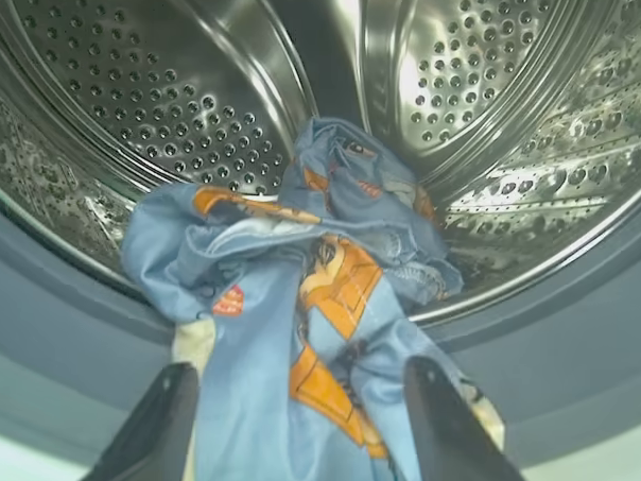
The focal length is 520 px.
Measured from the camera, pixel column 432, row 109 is 16.9 inches away.
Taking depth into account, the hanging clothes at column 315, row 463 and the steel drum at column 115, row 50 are 12.9 inches apart.
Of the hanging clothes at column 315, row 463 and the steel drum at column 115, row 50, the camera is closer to the hanging clothes.
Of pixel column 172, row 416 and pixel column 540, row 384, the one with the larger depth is pixel column 540, row 384.
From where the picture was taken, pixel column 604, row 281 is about 7.2 inches away.
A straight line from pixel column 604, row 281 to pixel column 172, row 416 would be 6.3 inches long.
